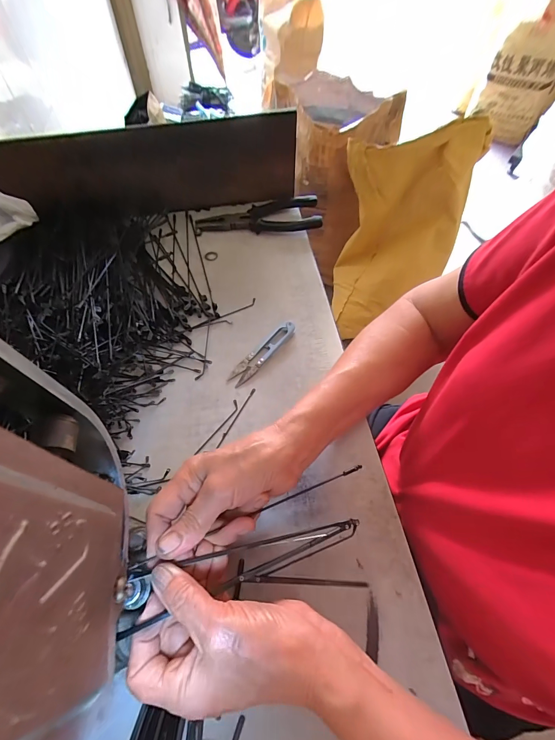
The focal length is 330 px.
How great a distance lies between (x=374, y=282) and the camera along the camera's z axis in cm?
111.6

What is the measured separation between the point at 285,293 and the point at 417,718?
39.8 centimetres

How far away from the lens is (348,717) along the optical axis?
169mm

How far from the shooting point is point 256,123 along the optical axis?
461 millimetres

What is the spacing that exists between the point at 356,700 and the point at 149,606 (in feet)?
0.437

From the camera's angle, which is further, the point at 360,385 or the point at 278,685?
the point at 360,385

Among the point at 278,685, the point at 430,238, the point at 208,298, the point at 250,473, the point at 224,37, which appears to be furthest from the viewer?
the point at 224,37

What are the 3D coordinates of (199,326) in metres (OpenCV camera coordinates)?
(-0.095, -0.053, 0.403)

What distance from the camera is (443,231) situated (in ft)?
3.181

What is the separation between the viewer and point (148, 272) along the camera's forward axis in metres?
0.449

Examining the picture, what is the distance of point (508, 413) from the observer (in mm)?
220

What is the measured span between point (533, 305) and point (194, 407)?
0.973 feet

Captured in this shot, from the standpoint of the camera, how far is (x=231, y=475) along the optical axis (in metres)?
0.232

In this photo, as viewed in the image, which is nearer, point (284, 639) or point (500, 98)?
point (284, 639)

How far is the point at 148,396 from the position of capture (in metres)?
0.355

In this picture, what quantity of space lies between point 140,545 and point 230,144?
513mm

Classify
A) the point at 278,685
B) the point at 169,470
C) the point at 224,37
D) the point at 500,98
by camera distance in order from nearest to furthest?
the point at 278,685
the point at 169,470
the point at 224,37
the point at 500,98

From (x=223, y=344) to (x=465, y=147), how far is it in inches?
33.75

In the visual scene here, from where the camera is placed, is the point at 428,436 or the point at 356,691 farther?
the point at 428,436

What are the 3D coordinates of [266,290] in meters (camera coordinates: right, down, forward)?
(-0.016, -0.105, 0.444)

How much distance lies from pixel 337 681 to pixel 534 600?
0.403 ft

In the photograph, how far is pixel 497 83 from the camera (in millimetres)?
2070

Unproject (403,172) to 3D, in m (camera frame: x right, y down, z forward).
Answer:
(0.320, -0.504, 0.883)
